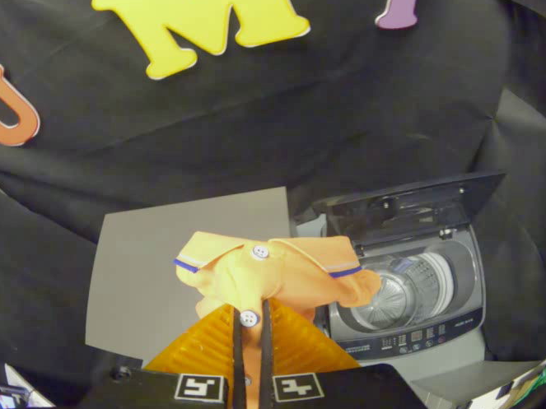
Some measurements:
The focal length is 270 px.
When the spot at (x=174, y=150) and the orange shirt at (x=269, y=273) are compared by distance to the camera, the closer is the orange shirt at (x=269, y=273).
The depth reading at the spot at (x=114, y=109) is 0.52 m.
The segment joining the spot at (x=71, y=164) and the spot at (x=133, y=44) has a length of 0.52 m.
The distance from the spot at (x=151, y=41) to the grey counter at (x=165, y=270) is 0.49 m.
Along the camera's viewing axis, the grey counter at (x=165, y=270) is 0.38 m out.
